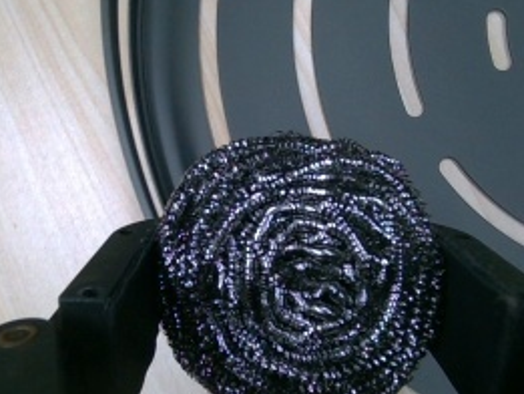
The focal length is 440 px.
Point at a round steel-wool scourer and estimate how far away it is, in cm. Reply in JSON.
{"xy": [302, 262], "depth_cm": 7.9}
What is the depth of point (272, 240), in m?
0.079
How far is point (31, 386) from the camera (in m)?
0.056
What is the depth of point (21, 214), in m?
0.188
